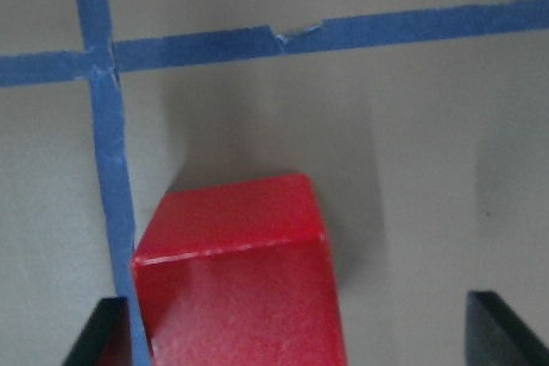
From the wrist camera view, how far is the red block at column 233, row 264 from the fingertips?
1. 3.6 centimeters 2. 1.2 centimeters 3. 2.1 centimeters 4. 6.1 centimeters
1. 3.6 centimeters
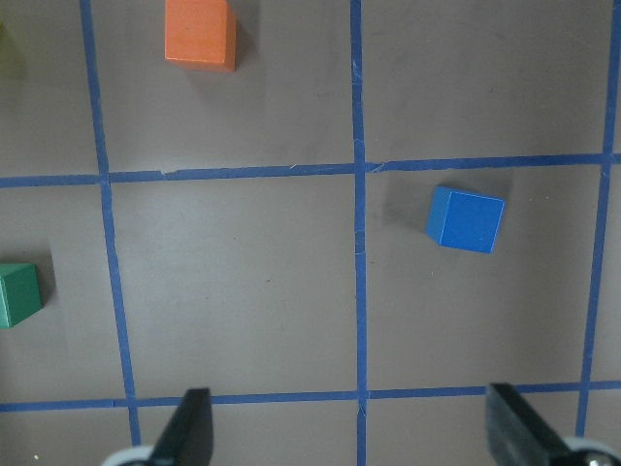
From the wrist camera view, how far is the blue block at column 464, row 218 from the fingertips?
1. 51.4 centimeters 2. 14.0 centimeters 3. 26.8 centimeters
3. 26.8 centimeters
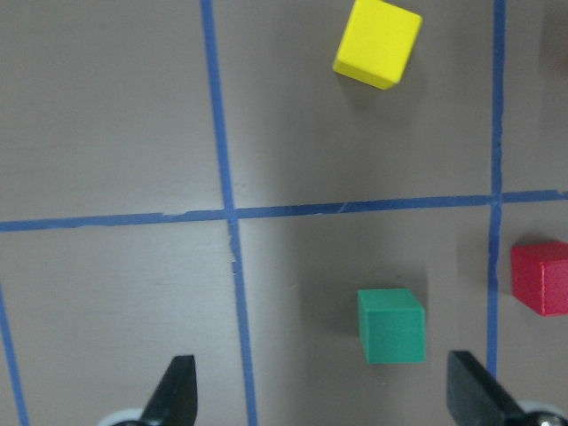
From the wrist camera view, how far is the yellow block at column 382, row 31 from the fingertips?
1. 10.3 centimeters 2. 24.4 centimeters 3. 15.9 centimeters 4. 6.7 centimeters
2. 24.4 centimeters
